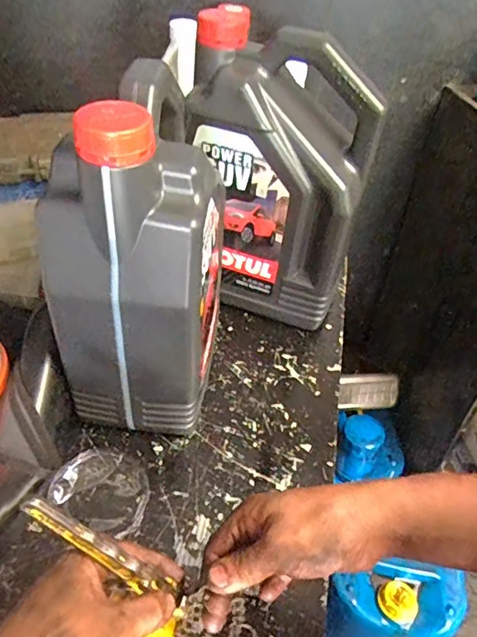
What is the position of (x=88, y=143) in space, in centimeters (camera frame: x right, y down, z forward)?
(-10.0, -11.7, 33.9)

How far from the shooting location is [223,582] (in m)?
0.34

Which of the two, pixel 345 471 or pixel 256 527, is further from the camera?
pixel 345 471

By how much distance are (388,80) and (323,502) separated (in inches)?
33.70

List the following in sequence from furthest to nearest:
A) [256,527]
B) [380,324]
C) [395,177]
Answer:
[380,324], [395,177], [256,527]

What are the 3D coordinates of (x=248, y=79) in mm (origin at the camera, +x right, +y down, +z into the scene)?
(10, -246, 521)

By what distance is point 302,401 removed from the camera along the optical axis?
2.019 ft

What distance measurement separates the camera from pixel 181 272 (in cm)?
40.3

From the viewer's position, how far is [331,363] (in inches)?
26.09

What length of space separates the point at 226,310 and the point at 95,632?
0.47m

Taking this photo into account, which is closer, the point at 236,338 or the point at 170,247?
the point at 170,247

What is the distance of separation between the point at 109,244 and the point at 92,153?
0.236 feet

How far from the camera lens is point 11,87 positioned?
0.88 meters

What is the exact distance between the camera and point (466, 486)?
0.34 meters

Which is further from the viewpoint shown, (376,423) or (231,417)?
(376,423)

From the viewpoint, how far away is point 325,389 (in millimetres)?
633

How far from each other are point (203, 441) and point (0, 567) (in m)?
0.23

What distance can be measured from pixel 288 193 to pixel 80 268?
0.867 feet

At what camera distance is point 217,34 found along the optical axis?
52.4cm

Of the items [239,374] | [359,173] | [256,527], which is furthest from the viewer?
[239,374]

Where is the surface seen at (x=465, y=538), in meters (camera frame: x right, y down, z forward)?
(0.150, 0.146, 0.334)

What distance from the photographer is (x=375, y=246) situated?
4.043 ft

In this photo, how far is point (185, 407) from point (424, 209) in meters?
0.78
